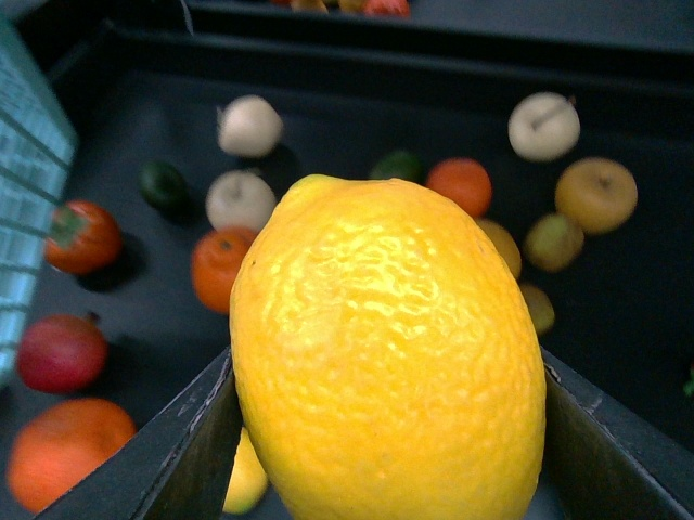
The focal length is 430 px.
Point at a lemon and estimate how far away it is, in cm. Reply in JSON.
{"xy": [392, 347], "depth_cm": 7.1}
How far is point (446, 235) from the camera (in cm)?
8.0
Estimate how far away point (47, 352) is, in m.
0.412
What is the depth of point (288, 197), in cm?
9.5
